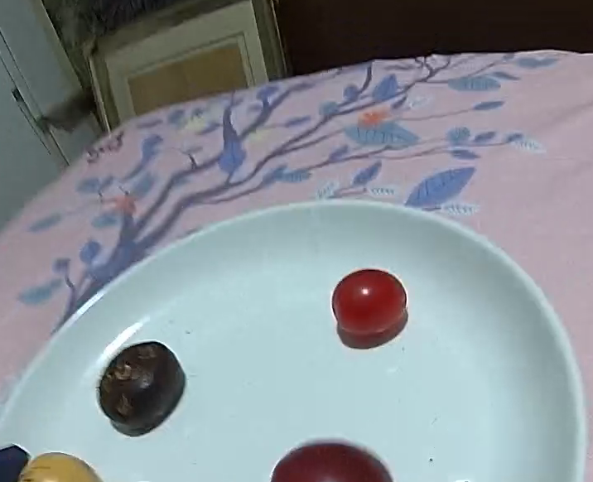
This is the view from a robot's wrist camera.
Query: i need the depth for point [312, 250]
Answer in centimeters. Number only.
Result: 26.4
Query: What distance separates point [200, 138] from the camera? Answer in centimeters. Number only.
Result: 50.9
Query: How far would I have to move to get from point [498, 253] to point [312, 250] in a straight line? Answer in centimeters. Number only.
Result: 10.0
Query: What's the depth of point [498, 253] in this frame? Answer in centimeters. Number only.
Result: 19.6
Query: How far does point [397, 444] lie from the point of view of this shot? Answer in centimeters. Number only.
Result: 17.5
Query: Please compute the straight-line distance between point [372, 231] and point [545, 328]. Answer in centimeters. Number only.
Result: 10.5
Query: Can you tell how far point [372, 231] is from the camera? Answer in centimeters. Number only.
Result: 24.9
